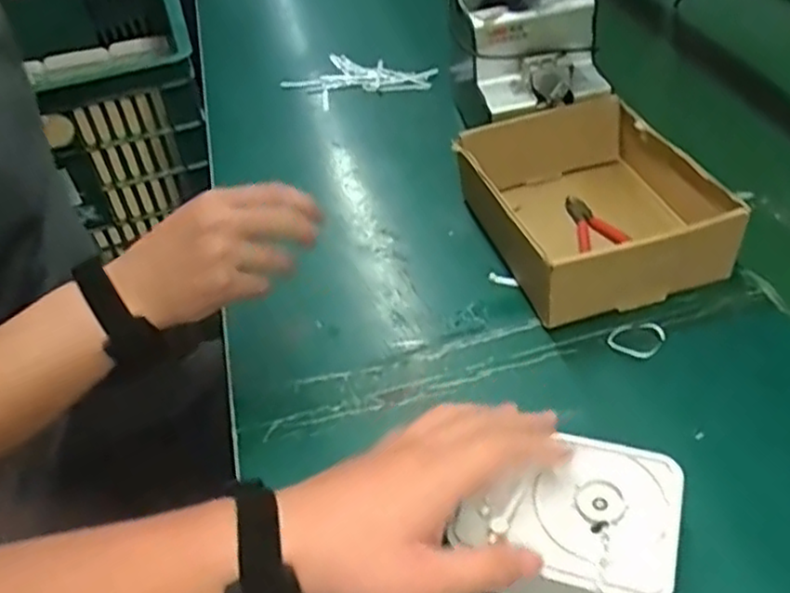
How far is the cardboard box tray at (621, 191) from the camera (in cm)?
64.6
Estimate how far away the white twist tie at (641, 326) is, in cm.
56.6
